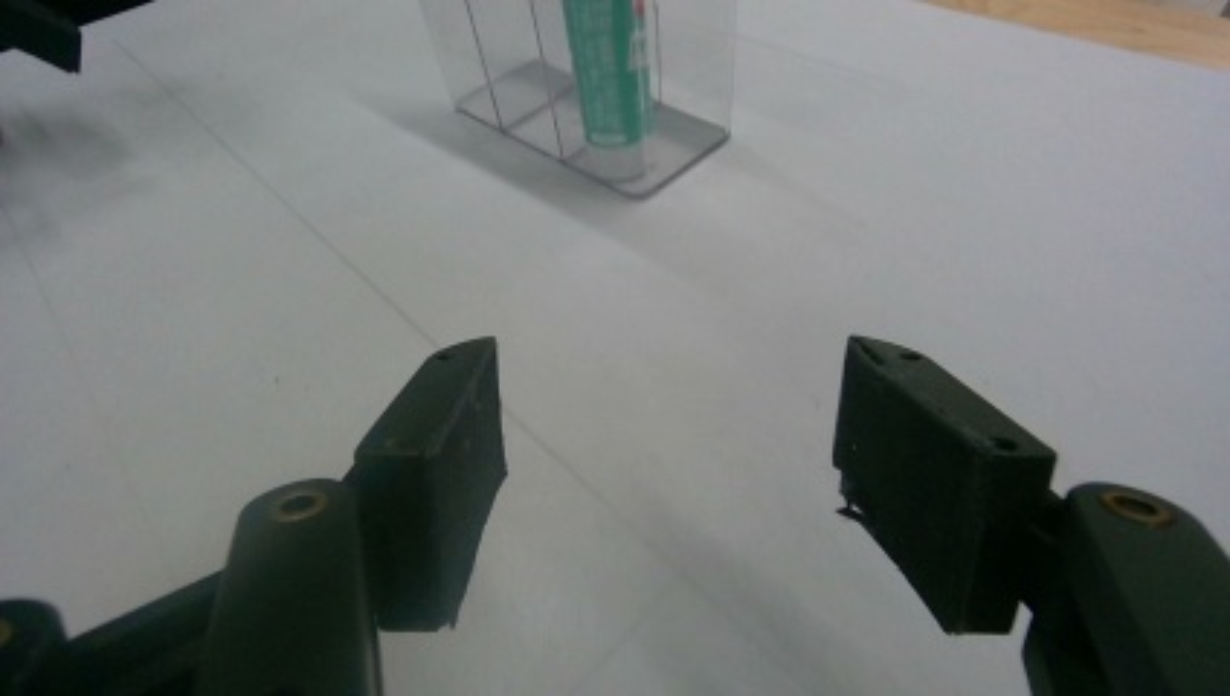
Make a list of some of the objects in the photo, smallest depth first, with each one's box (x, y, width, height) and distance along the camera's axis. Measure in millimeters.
- green tube: [563, 0, 90, 180], 197 mm
- clear plastic container: [421, 0, 313, 197], 213 mm

